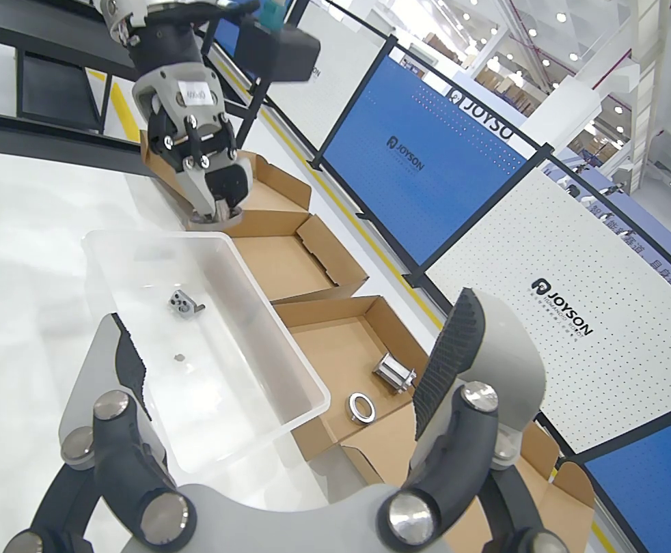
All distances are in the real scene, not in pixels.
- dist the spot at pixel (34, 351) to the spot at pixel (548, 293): 38.1 inches
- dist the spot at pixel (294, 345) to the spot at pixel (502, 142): 31.9 inches
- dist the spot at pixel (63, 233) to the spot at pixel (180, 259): 6.2 inches
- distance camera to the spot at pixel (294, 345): 15.6 inches
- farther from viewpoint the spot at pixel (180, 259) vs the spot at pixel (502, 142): the spot at pixel (502, 142)
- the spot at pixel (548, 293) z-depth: 32.0 inches
